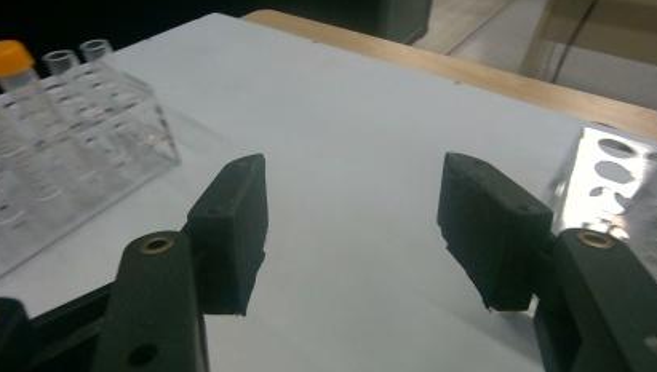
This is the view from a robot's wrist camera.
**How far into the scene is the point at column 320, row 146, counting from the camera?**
0.313 metres.

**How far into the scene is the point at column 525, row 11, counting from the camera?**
2.452 metres.

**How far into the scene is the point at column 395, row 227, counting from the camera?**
0.248 metres.

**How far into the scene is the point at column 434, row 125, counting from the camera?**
0.332 metres.

